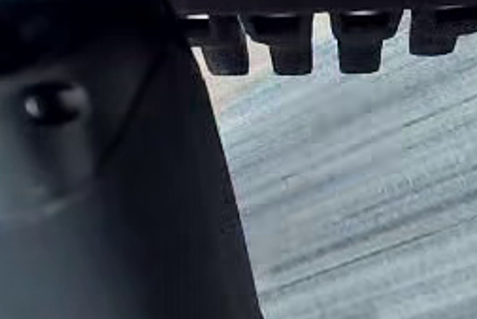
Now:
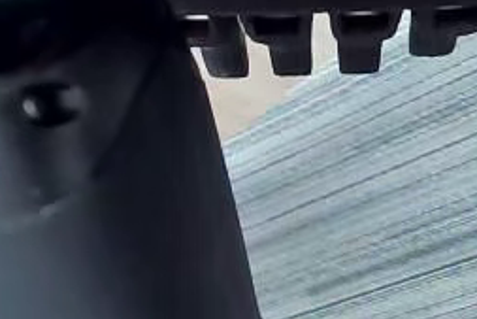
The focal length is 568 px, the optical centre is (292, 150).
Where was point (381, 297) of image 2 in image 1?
[343, 274]
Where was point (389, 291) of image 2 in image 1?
[350, 268]
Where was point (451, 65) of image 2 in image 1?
hidden
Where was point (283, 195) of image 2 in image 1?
[246, 174]
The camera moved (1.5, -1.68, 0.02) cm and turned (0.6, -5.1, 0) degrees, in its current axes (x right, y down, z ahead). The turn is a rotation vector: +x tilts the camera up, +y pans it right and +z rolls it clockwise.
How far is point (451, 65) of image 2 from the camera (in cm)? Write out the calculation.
Match in image 1: hidden, so can't triangulate
Depth ≈ 58.7 cm
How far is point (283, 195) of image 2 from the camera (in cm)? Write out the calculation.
Match in image 1: (246, 174)
Lens distortion: small
Corrected for the turn = (246, 174) rotated by (-0.6, 5.1, 0) degrees = (297, 180)
Disparity in y = 180 - 195 = -15 px
Pixels from centre = 180 - 150 = 30 px
Depth = (focal length × move down - pixels from centre × move ahead) / disparity = (568 × (-1.68) - 30 × 0.02) / (-15) = (-954.24 - 0.6) / (-15) = -954.84 / (-15) = 63.7 cm
